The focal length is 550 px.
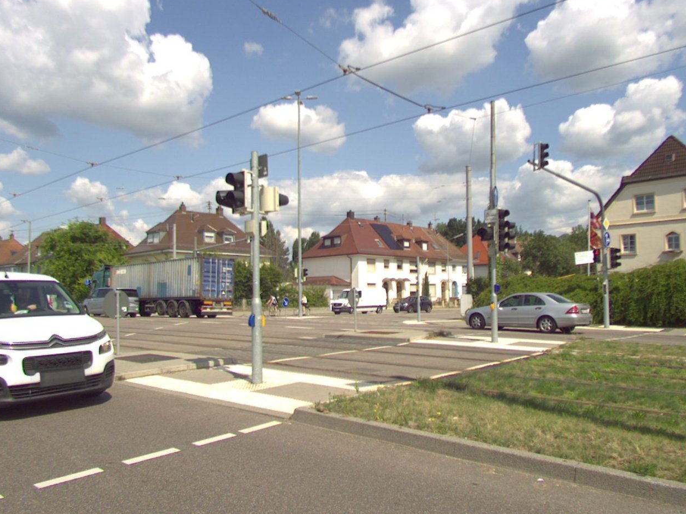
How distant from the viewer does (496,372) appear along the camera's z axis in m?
9.44

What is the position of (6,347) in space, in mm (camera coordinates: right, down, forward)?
(-4213, 1104, 6710)

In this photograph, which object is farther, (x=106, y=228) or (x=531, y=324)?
(x=106, y=228)

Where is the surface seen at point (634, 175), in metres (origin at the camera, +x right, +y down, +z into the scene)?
(22.63, -6.12, 43.85)

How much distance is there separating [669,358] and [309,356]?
23.4 ft

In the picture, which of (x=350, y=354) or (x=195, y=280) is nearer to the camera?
(x=350, y=354)

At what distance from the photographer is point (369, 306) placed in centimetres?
4893

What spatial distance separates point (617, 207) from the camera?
146ft

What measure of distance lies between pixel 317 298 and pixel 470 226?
958 inches

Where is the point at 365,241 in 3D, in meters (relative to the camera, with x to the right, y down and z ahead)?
(2.74, -1.90, 67.47)

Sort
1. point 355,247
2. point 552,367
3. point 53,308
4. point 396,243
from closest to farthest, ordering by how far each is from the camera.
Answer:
point 53,308
point 552,367
point 355,247
point 396,243

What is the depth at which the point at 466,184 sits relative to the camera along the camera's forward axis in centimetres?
3536

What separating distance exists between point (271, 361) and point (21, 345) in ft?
16.8

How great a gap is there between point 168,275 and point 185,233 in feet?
84.0

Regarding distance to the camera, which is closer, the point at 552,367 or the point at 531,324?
the point at 552,367

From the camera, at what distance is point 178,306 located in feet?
112

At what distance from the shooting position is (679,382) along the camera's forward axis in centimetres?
829

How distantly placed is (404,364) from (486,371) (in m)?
1.85

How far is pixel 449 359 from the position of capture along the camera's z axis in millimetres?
11209

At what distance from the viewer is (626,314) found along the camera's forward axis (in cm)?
2298

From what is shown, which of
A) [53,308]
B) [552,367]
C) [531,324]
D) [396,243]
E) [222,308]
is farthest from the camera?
[396,243]

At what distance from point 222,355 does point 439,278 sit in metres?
64.8

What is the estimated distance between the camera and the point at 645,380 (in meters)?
8.45
